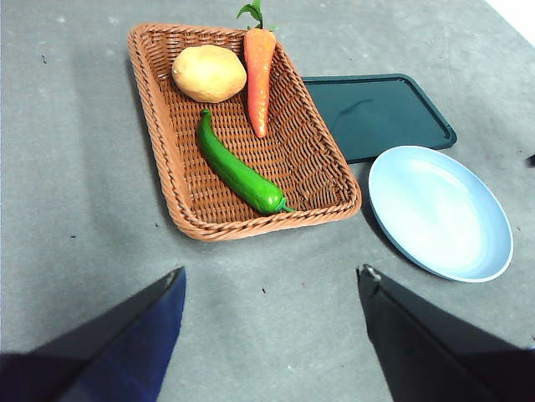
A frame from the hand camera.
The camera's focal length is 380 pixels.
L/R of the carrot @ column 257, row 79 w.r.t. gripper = left
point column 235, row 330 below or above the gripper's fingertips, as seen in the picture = below
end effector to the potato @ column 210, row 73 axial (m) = 0.330
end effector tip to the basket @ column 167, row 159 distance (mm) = 240
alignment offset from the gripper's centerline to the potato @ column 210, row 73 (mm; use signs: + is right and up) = [-70, 57]
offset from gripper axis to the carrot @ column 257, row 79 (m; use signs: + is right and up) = [-0.019, 0.049]
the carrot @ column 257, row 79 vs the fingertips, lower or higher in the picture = higher
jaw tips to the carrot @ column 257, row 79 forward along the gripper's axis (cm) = 36.5
